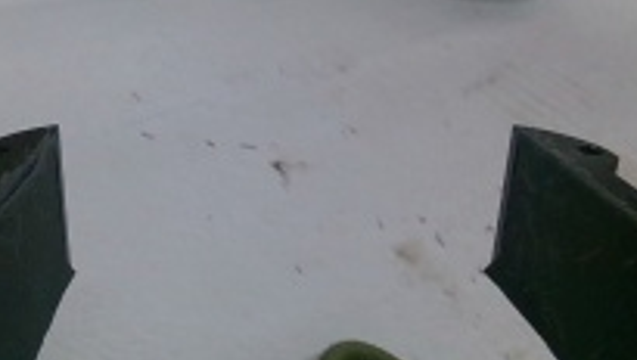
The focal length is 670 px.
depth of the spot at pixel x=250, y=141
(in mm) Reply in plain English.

In this image, the depth of the spot at pixel x=250, y=141 is roughly 234mm.

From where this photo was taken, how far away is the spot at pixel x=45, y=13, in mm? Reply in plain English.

The camera is separated from the spot at pixel x=45, y=13 by 251mm.

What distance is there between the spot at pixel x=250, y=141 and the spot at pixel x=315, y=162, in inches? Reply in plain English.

distance from the spot at pixel x=250, y=141 to the spot at pixel x=315, y=162 is roughly 0.9in

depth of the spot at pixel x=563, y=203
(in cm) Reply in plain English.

The range from the camera to the spot at pixel x=563, y=203 is 9.8cm.

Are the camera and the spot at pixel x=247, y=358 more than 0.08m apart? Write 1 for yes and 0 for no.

1

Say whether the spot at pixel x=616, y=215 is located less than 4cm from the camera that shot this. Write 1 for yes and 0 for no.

0

